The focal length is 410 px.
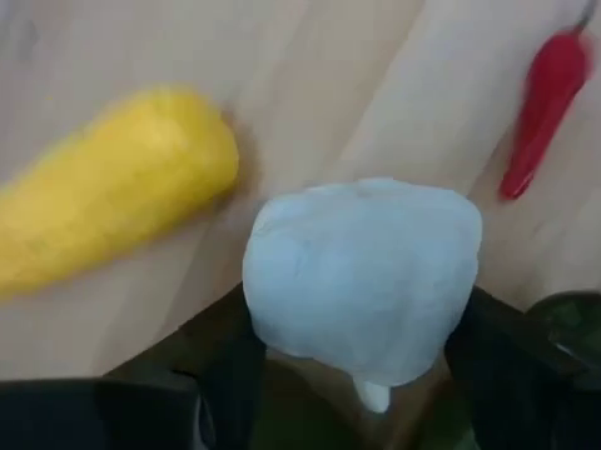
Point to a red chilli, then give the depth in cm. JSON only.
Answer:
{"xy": [545, 113], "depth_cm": 11.9}

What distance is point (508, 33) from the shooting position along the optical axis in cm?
12.6

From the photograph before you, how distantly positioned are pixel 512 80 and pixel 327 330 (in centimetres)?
10.1

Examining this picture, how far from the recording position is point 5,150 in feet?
0.499

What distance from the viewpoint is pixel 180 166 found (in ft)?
0.353

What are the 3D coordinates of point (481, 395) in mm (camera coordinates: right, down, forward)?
(37, 35, 81)

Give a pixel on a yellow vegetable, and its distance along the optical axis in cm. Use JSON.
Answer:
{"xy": [75, 213], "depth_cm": 11.3}

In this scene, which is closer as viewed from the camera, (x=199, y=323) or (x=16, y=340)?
(x=199, y=323)

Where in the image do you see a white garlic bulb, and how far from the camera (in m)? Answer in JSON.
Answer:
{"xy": [361, 281], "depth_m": 0.086}

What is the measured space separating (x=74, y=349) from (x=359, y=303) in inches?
4.85

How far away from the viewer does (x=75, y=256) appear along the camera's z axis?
121 millimetres

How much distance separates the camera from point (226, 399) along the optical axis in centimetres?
7.1

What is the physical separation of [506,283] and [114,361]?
0.143 meters

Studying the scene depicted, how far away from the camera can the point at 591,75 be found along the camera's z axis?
12.4 centimetres

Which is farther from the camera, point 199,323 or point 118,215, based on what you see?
point 118,215

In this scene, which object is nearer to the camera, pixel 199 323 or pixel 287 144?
pixel 199 323

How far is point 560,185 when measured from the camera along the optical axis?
5.02 inches

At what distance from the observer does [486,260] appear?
5.21 inches

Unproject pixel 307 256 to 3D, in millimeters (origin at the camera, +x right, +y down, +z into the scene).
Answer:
(2, 7, 89)

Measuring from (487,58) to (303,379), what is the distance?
0.124 metres
